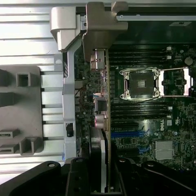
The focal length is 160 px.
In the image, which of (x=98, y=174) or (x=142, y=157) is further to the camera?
(x=142, y=157)

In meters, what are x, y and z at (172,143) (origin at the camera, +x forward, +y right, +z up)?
(0.387, 0.178, -0.108)

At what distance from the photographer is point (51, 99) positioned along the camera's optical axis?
1.260 feet

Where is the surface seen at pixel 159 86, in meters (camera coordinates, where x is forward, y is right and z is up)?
(0.375, 0.141, 0.027)

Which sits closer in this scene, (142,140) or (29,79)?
(29,79)

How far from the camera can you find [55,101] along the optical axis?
385mm

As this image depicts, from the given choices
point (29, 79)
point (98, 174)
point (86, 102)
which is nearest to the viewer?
point (98, 174)

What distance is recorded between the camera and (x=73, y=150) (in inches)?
8.74

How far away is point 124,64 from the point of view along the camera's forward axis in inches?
14.72

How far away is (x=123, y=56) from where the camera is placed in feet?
1.22

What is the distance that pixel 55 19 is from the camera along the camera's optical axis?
0.22m

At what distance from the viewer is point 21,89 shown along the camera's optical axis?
371 mm

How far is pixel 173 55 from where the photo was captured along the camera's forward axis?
384 millimetres

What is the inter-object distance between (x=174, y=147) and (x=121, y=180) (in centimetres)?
36.5

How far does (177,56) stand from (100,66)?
0.33 meters

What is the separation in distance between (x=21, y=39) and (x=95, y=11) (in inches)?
13.25

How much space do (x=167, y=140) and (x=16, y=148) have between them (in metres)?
0.36
